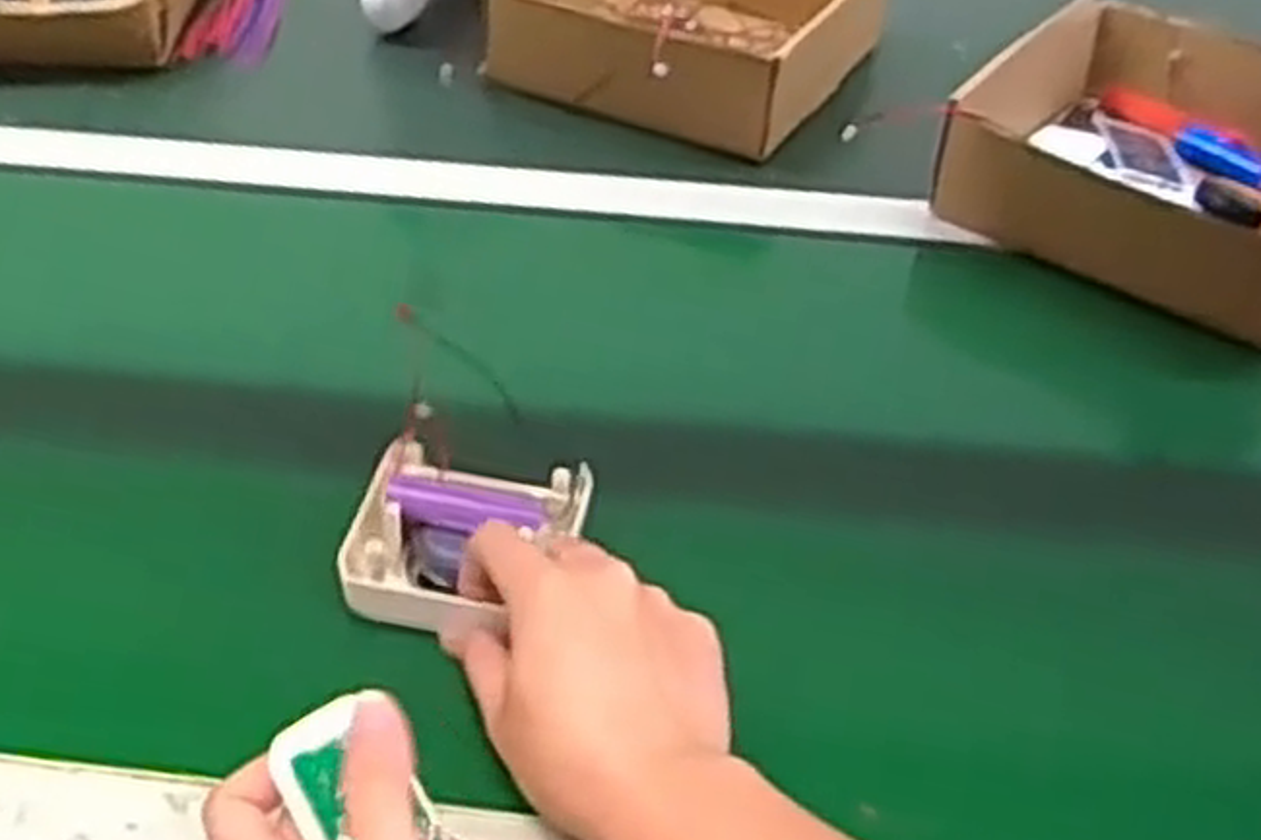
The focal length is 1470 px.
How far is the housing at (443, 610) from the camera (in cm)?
61.3
